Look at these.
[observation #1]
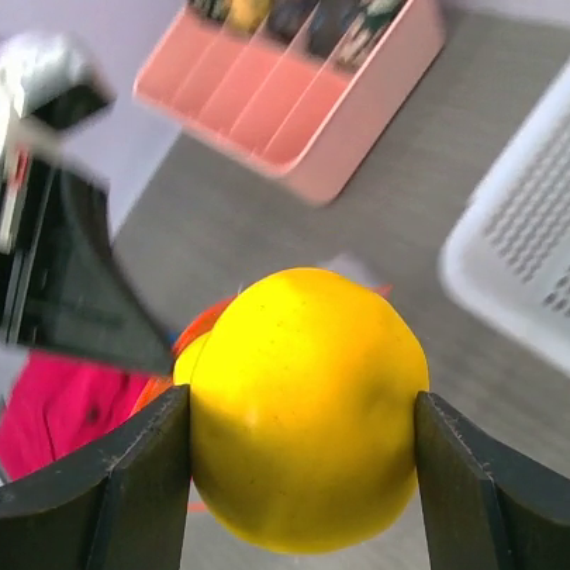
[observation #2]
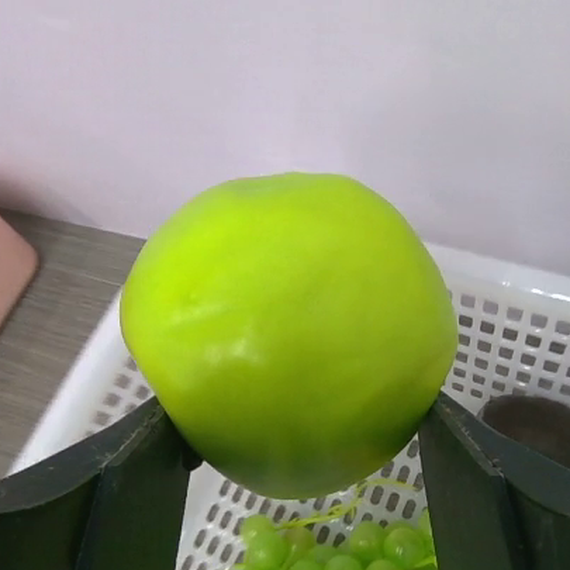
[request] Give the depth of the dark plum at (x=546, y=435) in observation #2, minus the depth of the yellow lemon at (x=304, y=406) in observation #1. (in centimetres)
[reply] 11.4cm
